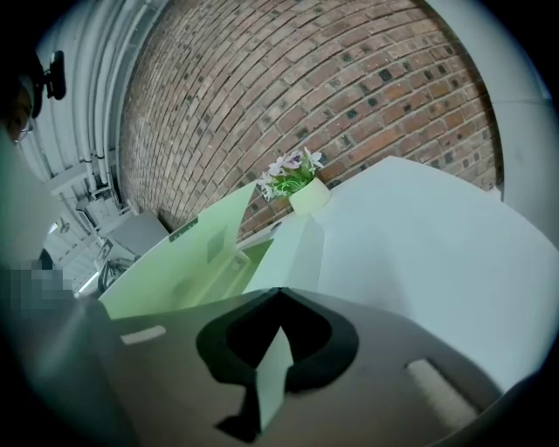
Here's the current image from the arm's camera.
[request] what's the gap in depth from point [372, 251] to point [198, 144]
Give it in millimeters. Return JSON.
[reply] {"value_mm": 399}
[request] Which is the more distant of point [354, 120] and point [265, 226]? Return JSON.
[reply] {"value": "point [265, 226]"}
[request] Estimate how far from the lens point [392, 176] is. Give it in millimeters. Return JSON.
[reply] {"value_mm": 235}
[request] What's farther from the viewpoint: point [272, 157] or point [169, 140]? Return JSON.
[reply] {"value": "point [169, 140]"}
